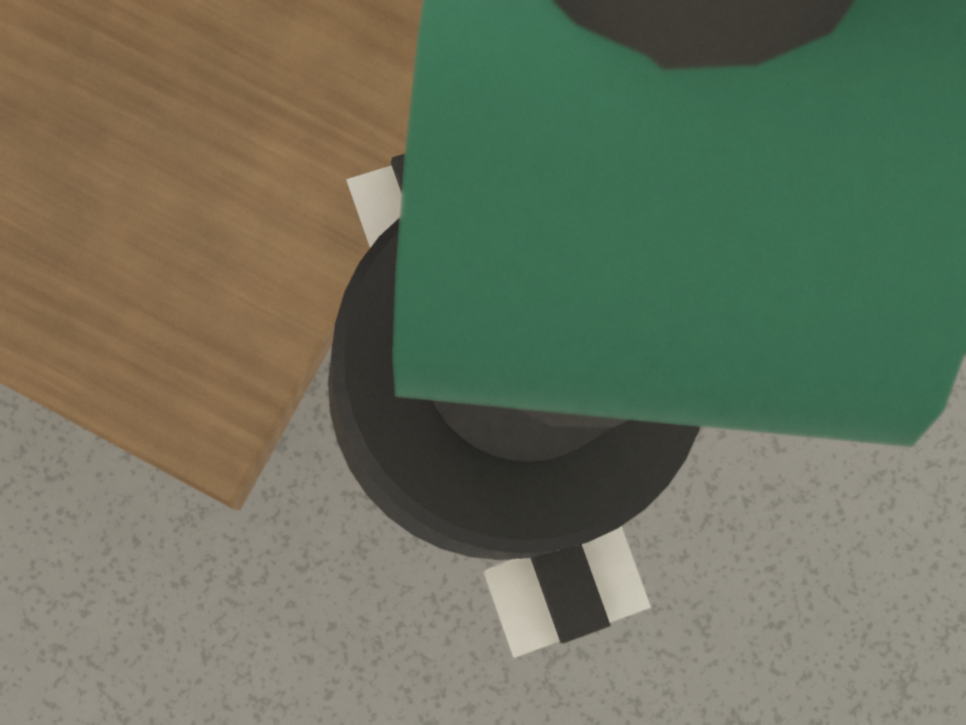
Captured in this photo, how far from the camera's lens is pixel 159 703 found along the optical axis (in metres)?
1.361

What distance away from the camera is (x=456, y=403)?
1.047ft

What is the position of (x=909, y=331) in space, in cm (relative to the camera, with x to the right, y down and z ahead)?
(5.0, -0.4, 18.7)

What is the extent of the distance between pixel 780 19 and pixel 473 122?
3.7 cm

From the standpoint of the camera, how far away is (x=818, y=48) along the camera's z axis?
0.611 ft

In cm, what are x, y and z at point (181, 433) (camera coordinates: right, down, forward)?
(-12.8, 3.0, 67.9)

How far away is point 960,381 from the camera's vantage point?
55.15 inches

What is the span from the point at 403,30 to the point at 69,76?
0.147m

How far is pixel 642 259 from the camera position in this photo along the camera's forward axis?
0.185 m

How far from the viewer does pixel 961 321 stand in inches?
7.32

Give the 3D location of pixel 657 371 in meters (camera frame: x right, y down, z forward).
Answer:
(0.021, 0.001, 0.195)

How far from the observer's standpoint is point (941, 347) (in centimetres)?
18.9

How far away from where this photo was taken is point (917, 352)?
0.622 ft

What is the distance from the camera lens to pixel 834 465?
54.75 inches

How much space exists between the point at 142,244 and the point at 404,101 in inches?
5.08

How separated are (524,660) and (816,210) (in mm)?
1215

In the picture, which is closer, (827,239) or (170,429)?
(827,239)

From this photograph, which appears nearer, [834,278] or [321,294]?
[834,278]

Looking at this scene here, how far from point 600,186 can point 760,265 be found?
2.1cm

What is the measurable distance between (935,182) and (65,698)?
128.4 cm

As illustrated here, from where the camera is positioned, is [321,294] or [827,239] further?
[321,294]
